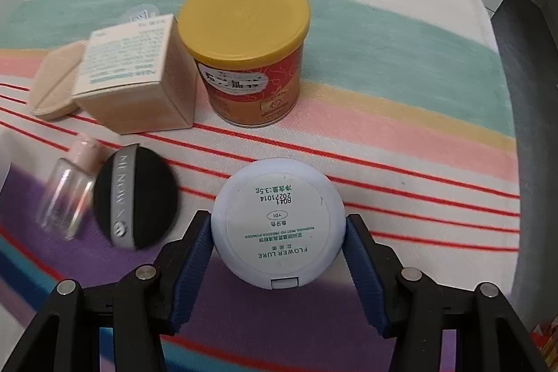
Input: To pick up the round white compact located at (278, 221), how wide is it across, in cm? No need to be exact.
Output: 5 centimeters
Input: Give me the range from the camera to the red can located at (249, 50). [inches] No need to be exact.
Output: 4 inches
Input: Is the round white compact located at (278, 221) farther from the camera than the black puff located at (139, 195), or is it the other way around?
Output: the black puff
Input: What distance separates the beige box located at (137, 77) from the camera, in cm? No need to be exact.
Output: 11 centimeters
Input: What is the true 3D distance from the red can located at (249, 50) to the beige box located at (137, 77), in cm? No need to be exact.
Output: 5 centimeters
